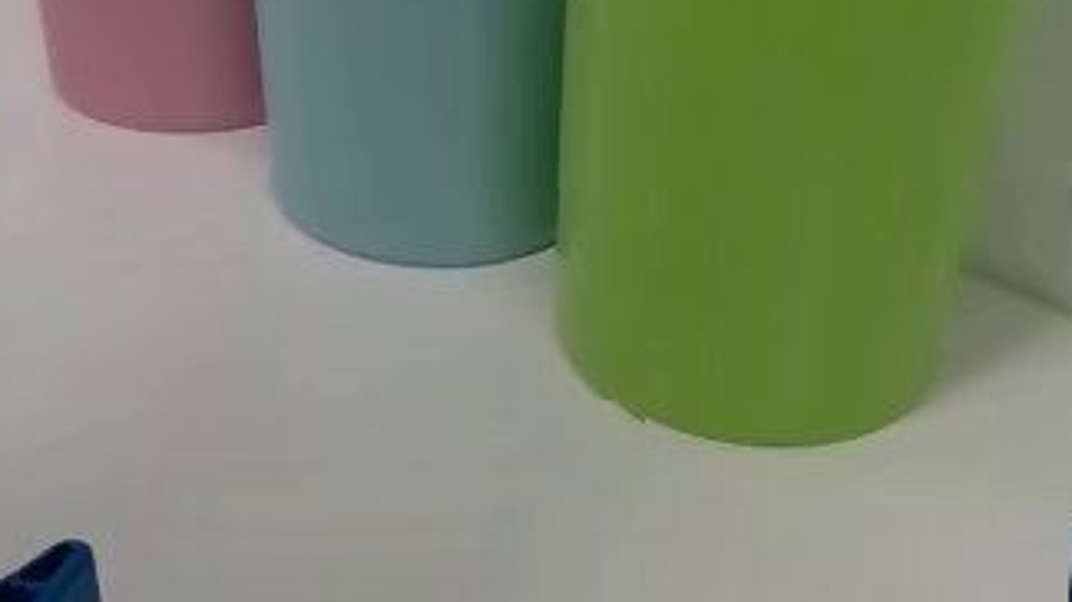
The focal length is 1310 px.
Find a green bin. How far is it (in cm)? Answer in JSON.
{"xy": [789, 44], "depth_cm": 37.8}
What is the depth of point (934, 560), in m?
0.410
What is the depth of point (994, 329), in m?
0.524
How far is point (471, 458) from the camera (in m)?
0.439
